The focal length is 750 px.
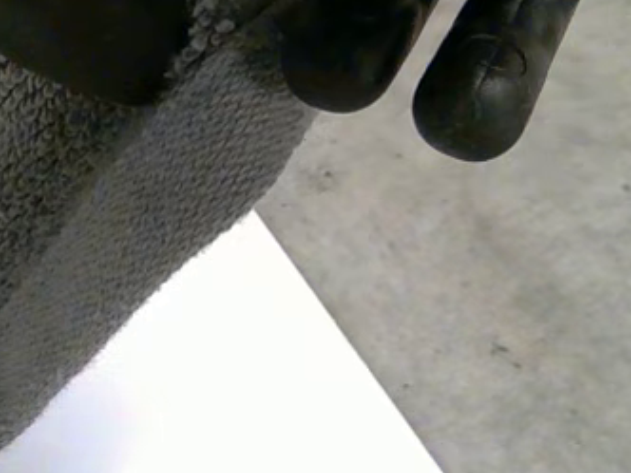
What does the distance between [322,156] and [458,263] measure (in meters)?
0.147

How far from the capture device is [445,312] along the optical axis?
657 millimetres

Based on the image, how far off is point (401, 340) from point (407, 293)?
4.4cm

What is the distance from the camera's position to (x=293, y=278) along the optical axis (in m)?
0.676

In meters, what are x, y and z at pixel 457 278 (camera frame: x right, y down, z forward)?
(0.117, 0.034, 0.647)

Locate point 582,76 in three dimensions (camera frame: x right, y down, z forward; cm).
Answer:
(20.0, -12.1, 57.7)

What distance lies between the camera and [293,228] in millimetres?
689

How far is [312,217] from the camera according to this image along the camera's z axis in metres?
0.680

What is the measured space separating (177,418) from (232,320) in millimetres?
118

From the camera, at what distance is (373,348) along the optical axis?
2.259ft

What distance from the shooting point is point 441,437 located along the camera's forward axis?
0.684 meters

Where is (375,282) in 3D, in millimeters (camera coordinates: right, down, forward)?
(51, 39, 673)

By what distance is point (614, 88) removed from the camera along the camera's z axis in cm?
57.1

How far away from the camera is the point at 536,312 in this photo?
2.067ft

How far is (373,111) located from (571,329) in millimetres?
235

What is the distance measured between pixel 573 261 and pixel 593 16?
18.8cm

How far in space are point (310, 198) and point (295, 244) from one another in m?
0.045

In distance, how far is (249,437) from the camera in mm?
506
